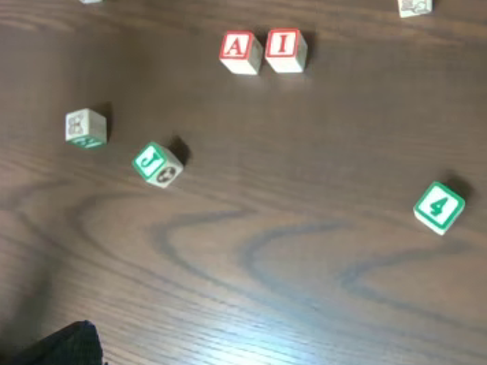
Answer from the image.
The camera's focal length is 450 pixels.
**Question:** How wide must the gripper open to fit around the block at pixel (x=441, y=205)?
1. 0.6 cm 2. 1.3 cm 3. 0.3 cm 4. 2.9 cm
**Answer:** 4

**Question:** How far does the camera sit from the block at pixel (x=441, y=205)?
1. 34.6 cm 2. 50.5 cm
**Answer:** 1

